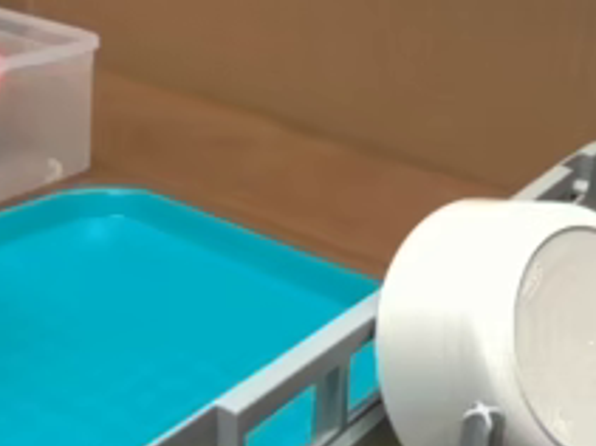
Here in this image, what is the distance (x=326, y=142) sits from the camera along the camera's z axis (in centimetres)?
77.5

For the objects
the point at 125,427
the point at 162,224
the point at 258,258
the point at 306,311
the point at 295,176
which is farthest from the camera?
the point at 295,176

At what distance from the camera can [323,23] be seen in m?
0.77

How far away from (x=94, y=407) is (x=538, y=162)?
0.39 m

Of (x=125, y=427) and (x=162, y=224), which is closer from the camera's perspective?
(x=125, y=427)

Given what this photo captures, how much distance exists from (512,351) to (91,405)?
220mm

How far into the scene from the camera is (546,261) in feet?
0.99

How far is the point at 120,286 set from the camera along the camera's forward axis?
1.750 ft

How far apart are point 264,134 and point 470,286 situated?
0.51m

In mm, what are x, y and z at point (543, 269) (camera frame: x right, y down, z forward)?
(83, 16, 299)

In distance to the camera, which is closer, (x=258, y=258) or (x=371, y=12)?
(x=258, y=258)

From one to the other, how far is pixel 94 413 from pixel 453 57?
1.317 ft

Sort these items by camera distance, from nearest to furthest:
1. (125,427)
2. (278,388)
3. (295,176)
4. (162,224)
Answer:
(278,388) → (125,427) → (162,224) → (295,176)

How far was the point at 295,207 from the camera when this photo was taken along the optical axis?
649mm

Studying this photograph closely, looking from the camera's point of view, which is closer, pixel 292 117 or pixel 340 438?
pixel 340 438

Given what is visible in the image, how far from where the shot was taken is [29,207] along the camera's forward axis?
0.59m

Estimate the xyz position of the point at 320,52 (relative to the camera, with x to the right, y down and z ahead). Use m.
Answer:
(0.022, -0.145, 0.783)

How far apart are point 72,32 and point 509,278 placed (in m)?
0.46

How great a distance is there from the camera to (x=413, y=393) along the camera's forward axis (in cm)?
30.2

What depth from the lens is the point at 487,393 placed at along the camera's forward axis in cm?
28.5

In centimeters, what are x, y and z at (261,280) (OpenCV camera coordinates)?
(-1.9, 3.4, 54.3)

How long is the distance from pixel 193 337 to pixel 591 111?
1.080 ft

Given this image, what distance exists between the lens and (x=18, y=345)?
477 mm
